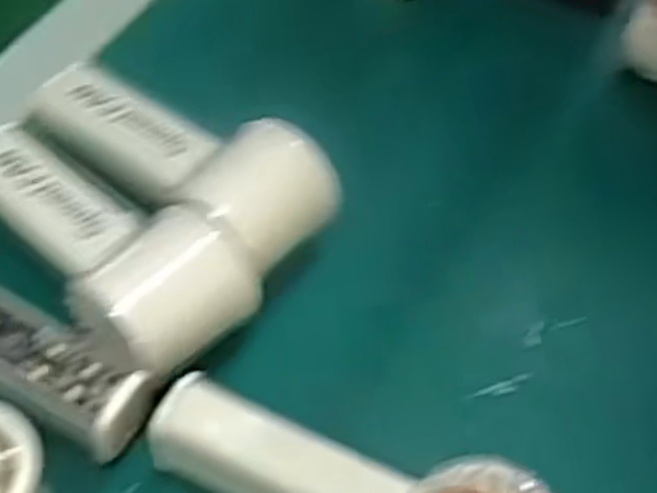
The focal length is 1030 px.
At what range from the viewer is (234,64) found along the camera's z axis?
0.55 metres

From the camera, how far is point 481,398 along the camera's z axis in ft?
1.44

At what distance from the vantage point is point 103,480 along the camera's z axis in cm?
40.2

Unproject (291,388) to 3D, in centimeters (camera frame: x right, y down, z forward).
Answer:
(-1.6, 6.1, 44.3)

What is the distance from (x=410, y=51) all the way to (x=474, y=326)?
186mm

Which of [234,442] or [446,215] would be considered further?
[446,215]

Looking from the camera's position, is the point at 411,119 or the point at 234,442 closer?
the point at 234,442

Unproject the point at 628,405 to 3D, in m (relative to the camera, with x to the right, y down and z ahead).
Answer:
(0.125, 0.066, 0.435)

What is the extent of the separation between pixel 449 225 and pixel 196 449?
180 mm

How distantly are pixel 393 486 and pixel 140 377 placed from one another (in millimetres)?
103

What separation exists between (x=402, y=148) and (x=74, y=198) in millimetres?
173

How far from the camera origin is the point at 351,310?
0.47 m

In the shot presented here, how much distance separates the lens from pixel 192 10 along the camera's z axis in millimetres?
568

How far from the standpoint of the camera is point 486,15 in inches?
23.44

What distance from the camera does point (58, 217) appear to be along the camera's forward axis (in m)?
0.43

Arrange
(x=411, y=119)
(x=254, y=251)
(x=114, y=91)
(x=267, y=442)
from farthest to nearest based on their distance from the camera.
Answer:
(x=411, y=119)
(x=114, y=91)
(x=254, y=251)
(x=267, y=442)

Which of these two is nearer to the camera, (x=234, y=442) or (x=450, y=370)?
(x=234, y=442)

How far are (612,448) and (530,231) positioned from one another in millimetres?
114

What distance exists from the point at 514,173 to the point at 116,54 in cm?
21.7

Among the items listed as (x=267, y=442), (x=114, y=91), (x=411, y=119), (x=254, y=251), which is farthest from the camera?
(x=411, y=119)

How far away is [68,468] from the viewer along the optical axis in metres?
0.40

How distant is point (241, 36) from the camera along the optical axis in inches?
22.24

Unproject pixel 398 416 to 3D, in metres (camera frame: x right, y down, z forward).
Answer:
(0.030, 0.072, 0.437)
